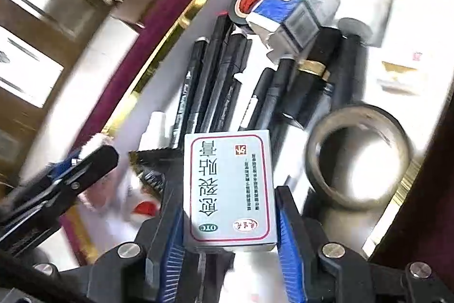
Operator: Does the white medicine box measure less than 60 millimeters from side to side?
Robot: yes
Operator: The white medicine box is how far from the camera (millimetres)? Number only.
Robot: 105
